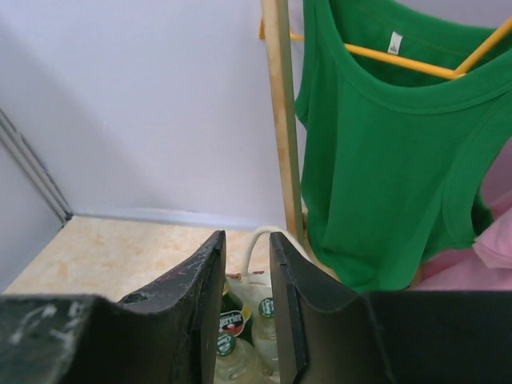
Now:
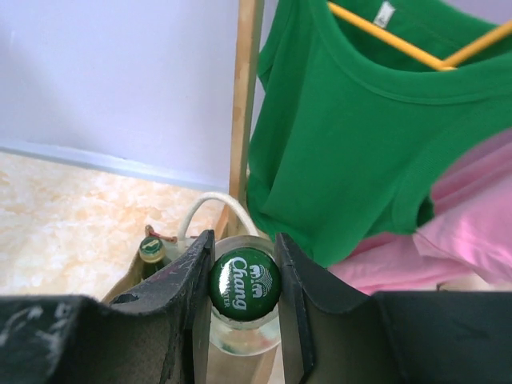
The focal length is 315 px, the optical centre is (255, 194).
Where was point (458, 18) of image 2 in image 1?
[461, 31]
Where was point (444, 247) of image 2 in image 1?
[504, 251]
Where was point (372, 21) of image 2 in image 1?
[386, 51]
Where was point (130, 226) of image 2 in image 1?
hidden
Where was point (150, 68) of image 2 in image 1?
[208, 130]
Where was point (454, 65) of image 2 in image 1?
[465, 71]
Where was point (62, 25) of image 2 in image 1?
[138, 109]
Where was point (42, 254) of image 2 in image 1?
hidden
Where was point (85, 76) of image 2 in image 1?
[157, 146]
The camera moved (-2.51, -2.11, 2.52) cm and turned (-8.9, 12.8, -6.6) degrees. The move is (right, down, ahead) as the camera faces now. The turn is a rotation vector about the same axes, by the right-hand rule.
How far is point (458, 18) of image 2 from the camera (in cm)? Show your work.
In image 1: (461, 31)
Lens distortion: small
Corrected for the turn = (461, 31) rotated by (8.9, -12.8, 6.6) degrees = (403, 9)
Parallax in x = 403 - 458 = -55 px
Pixels from centre = 403 - 255 = 148 px
Depth = (focal length * move right - pixels from centre * move ahead) / parallax = (315 * (-2.51) - 148 * 2.52) / (-55) = (-790.65 - 372.96) / (-55) = -1163.61 / (-55) = 21.2 cm
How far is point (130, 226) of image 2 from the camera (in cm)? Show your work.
In image 1: hidden, so can't triangulate
Estimated depth: about 58.1 cm
